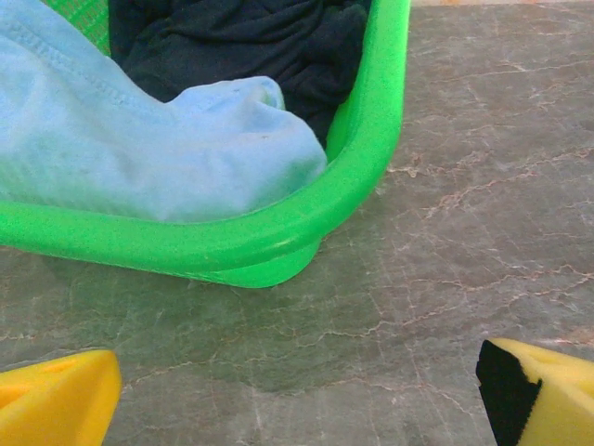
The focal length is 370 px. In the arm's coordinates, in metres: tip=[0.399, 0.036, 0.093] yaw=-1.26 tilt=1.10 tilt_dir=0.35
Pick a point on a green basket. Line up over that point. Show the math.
Green basket: at (278, 242)
Where the gripper would land: (315, 415)
Error right in the picture ≈ -0.003 m
Error up in the picture ≈ 0.028 m
Picture right, in the arm's axes = (cos(yaw), sin(yaw)) = (cos(-1.26), sin(-1.26)) = (0.306, -0.952)
Picture up, in the arm's axes = (-sin(yaw), cos(yaw)) = (0.952, 0.306)
Move = error right × picture right + error up × picture up = -0.003 × (0.306, -0.952) + 0.028 × (0.952, 0.306) = (0.026, 0.011) m
Target = tip + move = (0.399, 0.036) + (0.026, 0.011) = (0.425, 0.047) m
Length of the move = √(0.026² + 0.011²) = 0.028 m
Lined up to begin with (within 0.02 m)? 0.028 ≥ 0.02, so no
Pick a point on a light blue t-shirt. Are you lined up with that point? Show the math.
Light blue t-shirt: at (140, 149)
Where the gripper would land: (315, 415)
Error right in the picture ≈ -0.072 m
Error up in the picture ≈ 0.100 m
Picture right, in the arm's axes = (cos(yaw), sin(yaw)) = (cos(-1.26), sin(-1.26)) = (0.306, -0.952)
Picture up, in the arm's axes = (-sin(yaw), cos(yaw)) = (0.952, 0.306)
Move = error right × picture right + error up × picture up = -0.072 × (0.306, -0.952) + 0.100 × (0.952, 0.306) = (0.073, 0.099) m
Target = tip + move = (0.399, 0.036) + (0.073, 0.099) = (0.472, 0.135) m
Length of the move = √(0.073² + 0.099²) = 0.123 m
Lined up (within 0.02 m)? 0.123 ≥ 0.02, so no
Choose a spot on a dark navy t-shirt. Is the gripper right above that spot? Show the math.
Dark navy t-shirt: at (251, 46)
Where the gripper would land: (315, 415)
Error right in the picture ≈ -0.036 m
Error up in the picture ≈ 0.248 m
Picture right, in the arm's axes = (cos(yaw), sin(yaw)) = (cos(-1.26), sin(-1.26)) = (0.306, -0.952)
Picture up, in the arm's axes = (-sin(yaw), cos(yaw)) = (0.952, 0.306)
Move = error right × picture right + error up × picture up = -0.036 × (0.306, -0.952) + 0.248 × (0.952, 0.306) = (0.225, 0.110) m
Target = tip + move = (0.399, 0.036) + (0.225, 0.110) = (0.624, 0.146) m
Length of the move = √(0.225² + 0.110²) = 0.250 m
Lined up (within 0.02 m)? 0.250 ≥ 0.02, so no
